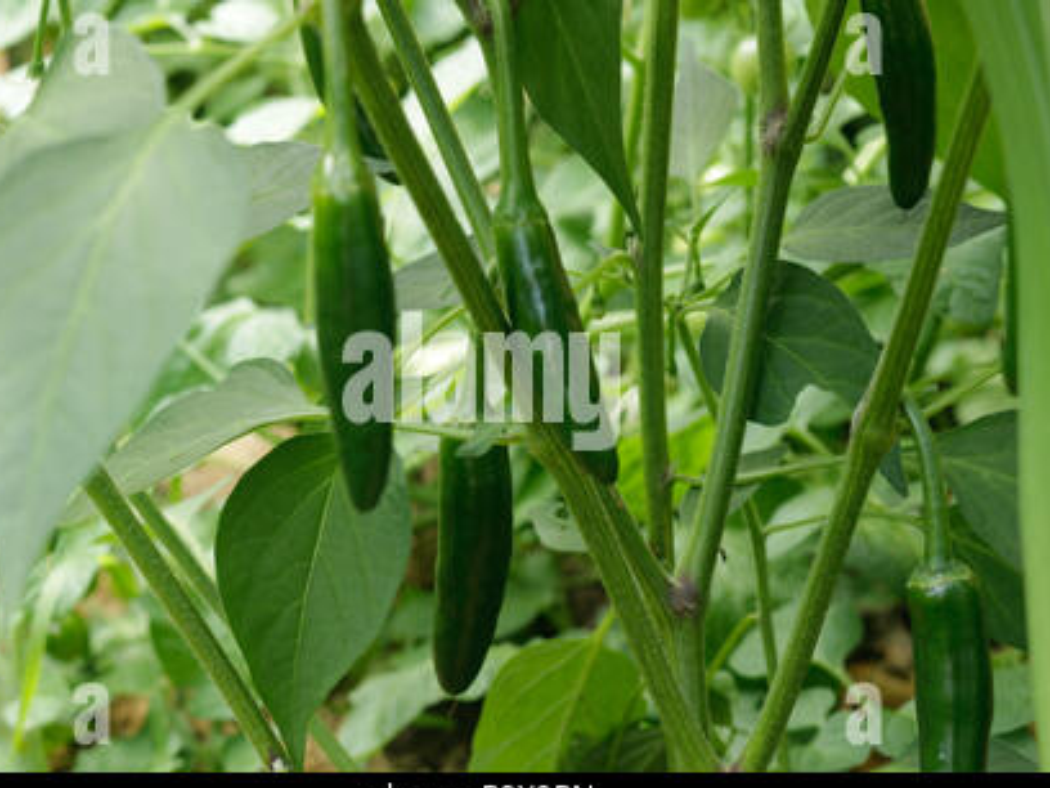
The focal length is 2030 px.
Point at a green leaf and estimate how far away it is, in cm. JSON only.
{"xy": [75, 310], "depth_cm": 33.1}
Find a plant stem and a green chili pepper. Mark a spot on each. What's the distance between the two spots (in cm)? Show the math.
Plant stem: at (572, 480), depth ~ 45.1 cm
Green chili pepper: at (948, 637), depth ~ 48.0 cm
Gap in the image plane ~ 9.8 cm
Depth gap = 48.0 - 45.1 = 2.9 cm
Straight-line distance = sqrt(gap in the image plane**2 + depth gap**2) = sqrt(9.8**2 + 2.9**2) = 10.2 cm
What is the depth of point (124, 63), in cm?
39.7
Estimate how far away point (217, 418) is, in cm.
48.9
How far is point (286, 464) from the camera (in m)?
0.475
